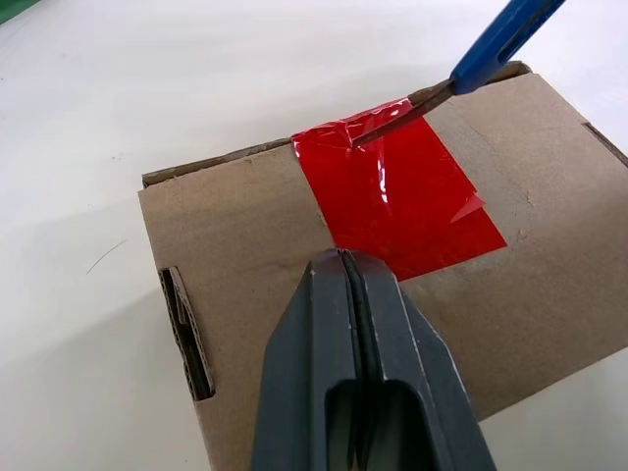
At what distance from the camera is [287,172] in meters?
0.116

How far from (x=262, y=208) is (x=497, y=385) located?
2.93 inches

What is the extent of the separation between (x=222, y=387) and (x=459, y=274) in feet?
0.217

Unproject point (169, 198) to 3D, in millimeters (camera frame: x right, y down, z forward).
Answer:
(-42, -11, 114)

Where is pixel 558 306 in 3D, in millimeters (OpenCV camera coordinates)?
(62, 18, 97)

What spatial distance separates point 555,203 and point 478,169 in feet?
0.079

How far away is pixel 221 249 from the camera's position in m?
0.106

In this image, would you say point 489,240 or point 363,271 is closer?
point 363,271

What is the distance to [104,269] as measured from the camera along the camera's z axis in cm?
15.5

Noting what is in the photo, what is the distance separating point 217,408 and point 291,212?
54 mm

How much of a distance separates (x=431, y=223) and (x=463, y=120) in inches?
1.73

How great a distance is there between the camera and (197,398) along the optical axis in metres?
0.088

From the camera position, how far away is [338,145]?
121 millimetres

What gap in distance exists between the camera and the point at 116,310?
14.7 cm

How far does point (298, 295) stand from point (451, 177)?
0.228ft

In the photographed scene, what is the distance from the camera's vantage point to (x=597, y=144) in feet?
0.410

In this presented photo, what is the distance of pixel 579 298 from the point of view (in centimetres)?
9.8

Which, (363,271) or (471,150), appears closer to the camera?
(363,271)

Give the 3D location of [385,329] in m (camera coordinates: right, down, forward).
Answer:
(0.012, 0.015, 0.063)

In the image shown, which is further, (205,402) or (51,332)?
(51,332)

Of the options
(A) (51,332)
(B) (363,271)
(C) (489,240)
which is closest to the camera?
(B) (363,271)

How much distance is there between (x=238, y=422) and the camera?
84 mm

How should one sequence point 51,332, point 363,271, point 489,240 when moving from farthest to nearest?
point 51,332, point 489,240, point 363,271
